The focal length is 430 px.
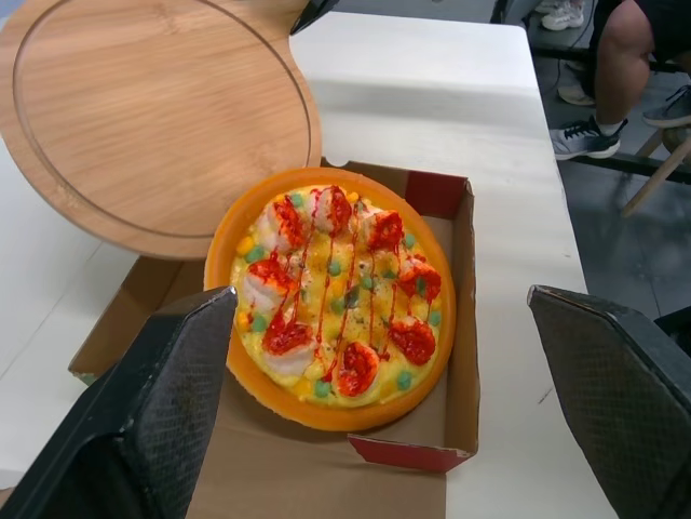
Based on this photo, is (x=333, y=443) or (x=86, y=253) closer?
(x=333, y=443)

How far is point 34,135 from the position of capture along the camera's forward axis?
22.7 centimetres

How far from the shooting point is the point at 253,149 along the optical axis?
0.29 meters

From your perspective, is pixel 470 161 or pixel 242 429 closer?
pixel 242 429

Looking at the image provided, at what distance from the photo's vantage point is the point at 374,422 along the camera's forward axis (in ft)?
0.82

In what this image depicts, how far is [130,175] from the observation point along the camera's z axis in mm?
248

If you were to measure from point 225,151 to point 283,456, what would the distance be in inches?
7.66

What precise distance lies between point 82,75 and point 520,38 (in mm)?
606

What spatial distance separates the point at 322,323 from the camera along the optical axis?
25.8 centimetres

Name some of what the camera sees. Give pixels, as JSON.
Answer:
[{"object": "seated person", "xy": [636, 66]}]

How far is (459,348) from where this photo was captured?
274 mm

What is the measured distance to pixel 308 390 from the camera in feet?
0.82

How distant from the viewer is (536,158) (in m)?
0.44

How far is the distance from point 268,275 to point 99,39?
180 mm

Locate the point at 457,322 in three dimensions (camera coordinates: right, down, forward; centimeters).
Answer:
(7.5, 4.3, 29.0)

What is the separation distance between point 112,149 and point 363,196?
0.518 ft

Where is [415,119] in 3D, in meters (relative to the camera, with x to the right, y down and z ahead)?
(0.077, -0.158, 0.480)

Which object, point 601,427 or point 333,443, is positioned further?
point 333,443
